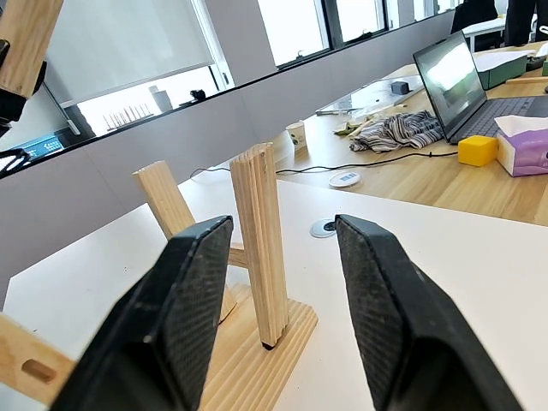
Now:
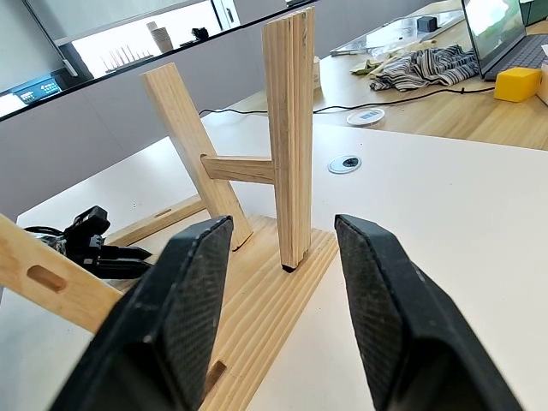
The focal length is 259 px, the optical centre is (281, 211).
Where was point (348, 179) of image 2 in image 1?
[328, 244]
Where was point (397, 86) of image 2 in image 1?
[373, 148]
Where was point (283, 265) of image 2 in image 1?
[263, 343]
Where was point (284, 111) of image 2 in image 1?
[252, 221]
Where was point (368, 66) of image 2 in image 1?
[348, 127]
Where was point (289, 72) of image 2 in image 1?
[254, 195]
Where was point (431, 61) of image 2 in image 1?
[401, 127]
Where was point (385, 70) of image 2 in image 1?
[362, 134]
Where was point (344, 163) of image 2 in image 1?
[325, 227]
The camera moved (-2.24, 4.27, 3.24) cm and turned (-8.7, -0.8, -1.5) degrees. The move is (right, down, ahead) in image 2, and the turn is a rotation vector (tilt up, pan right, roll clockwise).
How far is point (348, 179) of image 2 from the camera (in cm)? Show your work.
Same point in image 1: (328, 244)
Lens distortion: small
Without the rotation = (328, 244) rotated by (8.7, 0.8, 1.5) degrees = (331, 206)
Disparity in y = 206 - 179 = 27 px
Pixels from centre = 206 - 211 = -5 px
Depth = (focal length * move down - pixels from centre * move ahead) / disparity = (259 * 4.27 - (-5) * 3.24) / 27 = (1105.93 - (-16.2)) / 27 = 1122.13 / 27 = 41.6 cm
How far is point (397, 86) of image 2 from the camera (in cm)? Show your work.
Same point in image 1: (373, 148)
Lens distortion: small
Without the rotation = (373, 148) rotated by (8.7, 0.8, 1.5) degrees = (384, 107)
Disparity in y = 107 - 86 = 21 px
Pixels from centre = 107 - 211 = -104 px
Depth = (focal length * move down - pixels from centre * move ahead) / disparity = (259 * 4.27 - (-104) * 3.24) / 21 = (1105.93 - (-336.96)) / 21 = 1442.89 / 21 = 68.7 cm
